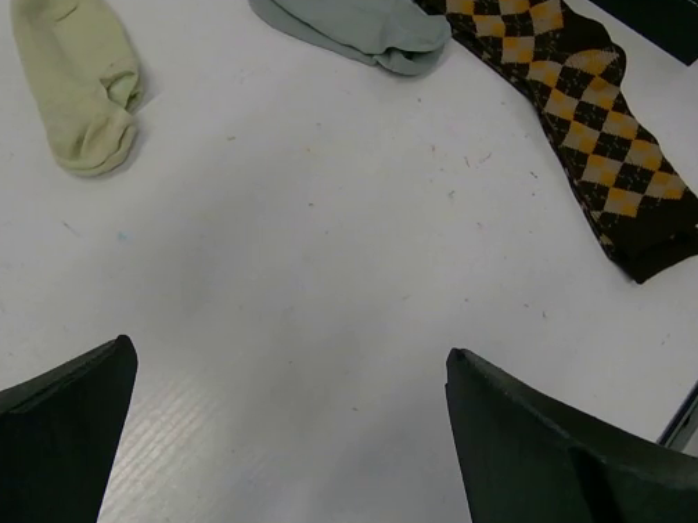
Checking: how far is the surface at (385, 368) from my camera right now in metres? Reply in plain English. 0.353 metres or so.
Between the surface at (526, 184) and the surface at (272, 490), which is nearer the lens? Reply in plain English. The surface at (272, 490) sits closer.
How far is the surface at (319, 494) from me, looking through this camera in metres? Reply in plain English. The surface at (319, 494) sits about 0.321 metres away.
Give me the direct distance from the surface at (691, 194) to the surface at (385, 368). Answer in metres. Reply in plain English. My estimate is 0.265 metres.
